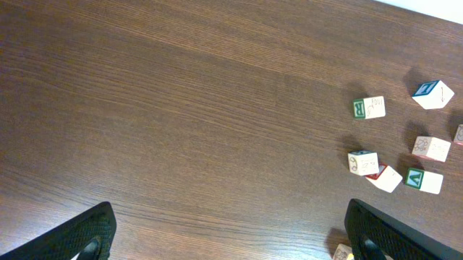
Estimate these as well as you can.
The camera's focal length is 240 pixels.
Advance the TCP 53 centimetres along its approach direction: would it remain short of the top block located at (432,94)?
Nope

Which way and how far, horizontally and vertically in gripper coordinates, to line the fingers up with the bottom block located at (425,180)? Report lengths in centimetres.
right 29.1 and down 15.0

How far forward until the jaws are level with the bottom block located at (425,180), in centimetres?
21.1

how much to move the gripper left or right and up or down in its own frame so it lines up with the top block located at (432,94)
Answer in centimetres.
right 29.9 and down 3.2

